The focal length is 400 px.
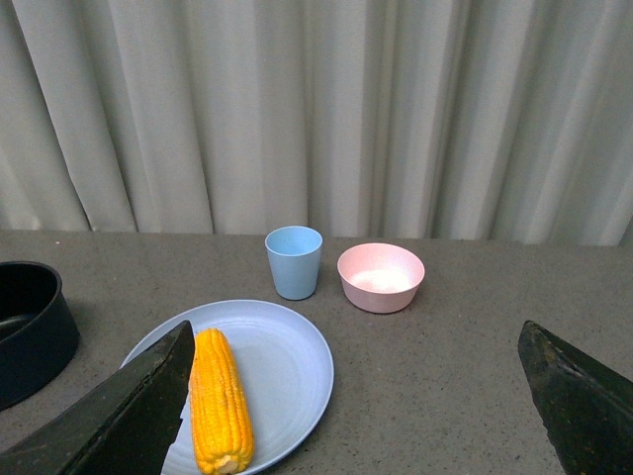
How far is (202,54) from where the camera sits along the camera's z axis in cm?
57.4

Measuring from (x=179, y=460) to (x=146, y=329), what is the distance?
0.208 m

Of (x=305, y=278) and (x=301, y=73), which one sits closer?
(x=305, y=278)

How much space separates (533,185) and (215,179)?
542 millimetres

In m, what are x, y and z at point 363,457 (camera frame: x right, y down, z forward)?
(0.042, 0.196, 0.357)

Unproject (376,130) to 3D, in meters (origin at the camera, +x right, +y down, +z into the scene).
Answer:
(0.096, -0.183, 0.640)

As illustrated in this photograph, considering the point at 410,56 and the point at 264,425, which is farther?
the point at 410,56

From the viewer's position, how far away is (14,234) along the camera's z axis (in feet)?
2.345

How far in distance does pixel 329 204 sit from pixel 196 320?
0.315 metres

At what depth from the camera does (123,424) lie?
6.9 cm

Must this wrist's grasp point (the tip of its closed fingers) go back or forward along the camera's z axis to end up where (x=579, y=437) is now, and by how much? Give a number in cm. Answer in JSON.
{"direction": "back", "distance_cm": 2.0}

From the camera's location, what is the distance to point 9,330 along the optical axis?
48.3 cm

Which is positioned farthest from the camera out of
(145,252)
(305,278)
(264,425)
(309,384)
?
(145,252)

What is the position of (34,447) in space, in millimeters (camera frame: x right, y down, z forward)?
(-44, 32, 60)

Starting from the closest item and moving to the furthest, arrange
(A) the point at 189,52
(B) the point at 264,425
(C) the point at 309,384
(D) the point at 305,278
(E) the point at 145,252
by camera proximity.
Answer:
(B) the point at 264,425
(C) the point at 309,384
(D) the point at 305,278
(A) the point at 189,52
(E) the point at 145,252

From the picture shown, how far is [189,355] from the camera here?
0.315 ft

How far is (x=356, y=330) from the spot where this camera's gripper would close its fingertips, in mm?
414

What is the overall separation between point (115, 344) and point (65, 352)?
52mm

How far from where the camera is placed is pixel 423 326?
1.664ft

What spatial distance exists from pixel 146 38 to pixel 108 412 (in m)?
0.601

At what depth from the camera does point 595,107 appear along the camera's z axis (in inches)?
23.43

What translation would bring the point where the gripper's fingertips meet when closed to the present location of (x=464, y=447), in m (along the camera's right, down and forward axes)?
(0.130, 0.169, 0.264)

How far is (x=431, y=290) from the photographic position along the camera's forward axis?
0.573 m

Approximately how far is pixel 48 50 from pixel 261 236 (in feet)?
1.342

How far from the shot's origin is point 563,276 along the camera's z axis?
0.607 m

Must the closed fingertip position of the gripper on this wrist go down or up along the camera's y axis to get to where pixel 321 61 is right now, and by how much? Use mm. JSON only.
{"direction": "up", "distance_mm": 292}

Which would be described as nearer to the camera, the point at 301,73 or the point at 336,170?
the point at 301,73
